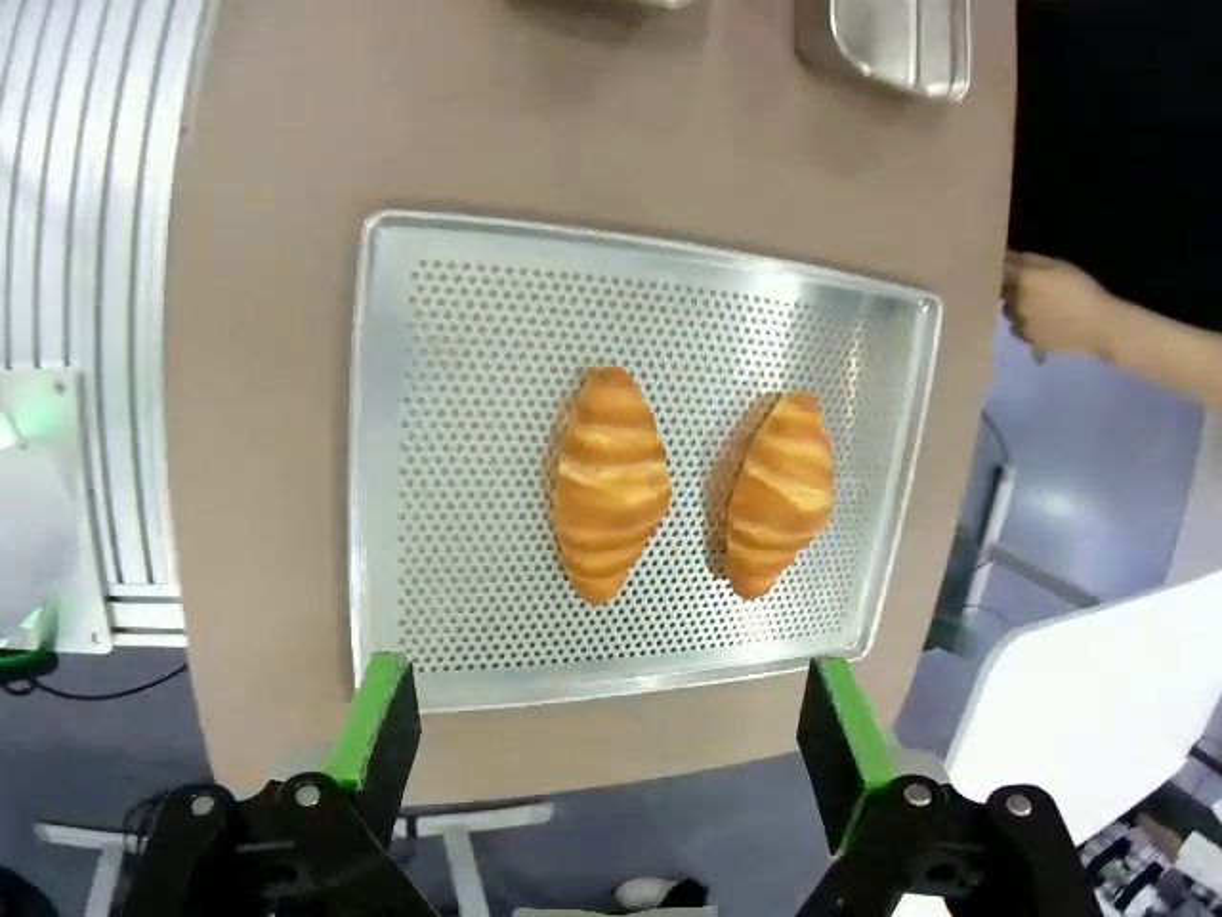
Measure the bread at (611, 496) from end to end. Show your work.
Actual size ≈ 13.9 cm
Opposite edges: (611, 367), (611, 597)
Apparent size = 597 − 367 = 230 px
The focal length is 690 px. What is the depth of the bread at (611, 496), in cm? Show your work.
Distance = focal length × actual size / apparent size = 690 × 13.9 / 230 = 41.7 cm
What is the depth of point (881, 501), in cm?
51.8
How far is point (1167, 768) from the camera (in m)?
1.126
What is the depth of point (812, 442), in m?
0.431
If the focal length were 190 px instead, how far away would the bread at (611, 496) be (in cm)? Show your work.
Distance = focal length × actual size / apparent size = 190 × 13.9 / 230 = 11.5 cm
